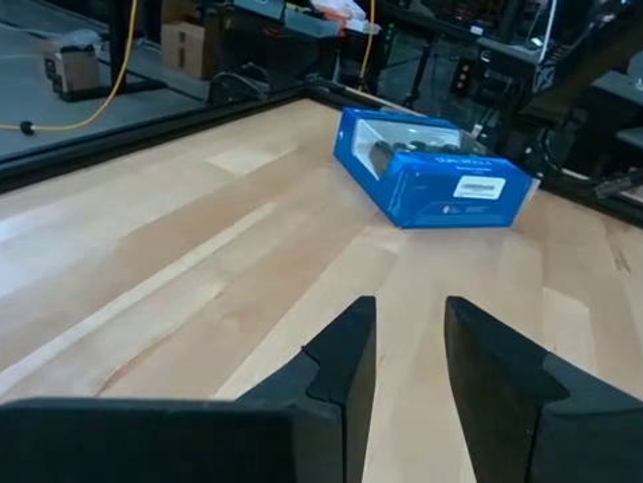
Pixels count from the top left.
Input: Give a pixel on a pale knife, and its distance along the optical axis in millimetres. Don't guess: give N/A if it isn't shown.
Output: N/A
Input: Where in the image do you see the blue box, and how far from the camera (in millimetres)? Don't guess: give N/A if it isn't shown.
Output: x=437, y=168, 436 mm
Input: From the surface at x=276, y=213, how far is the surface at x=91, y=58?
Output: 3083 mm
